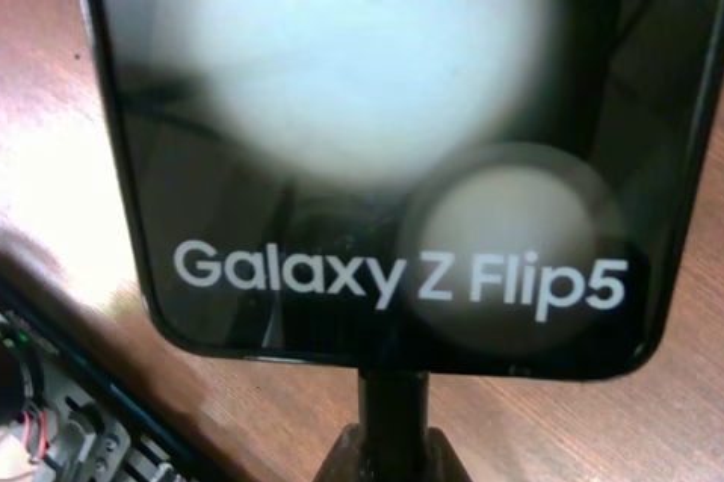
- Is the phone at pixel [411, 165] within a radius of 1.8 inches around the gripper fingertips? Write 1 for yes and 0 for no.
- 0
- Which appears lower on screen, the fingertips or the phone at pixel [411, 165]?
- the fingertips
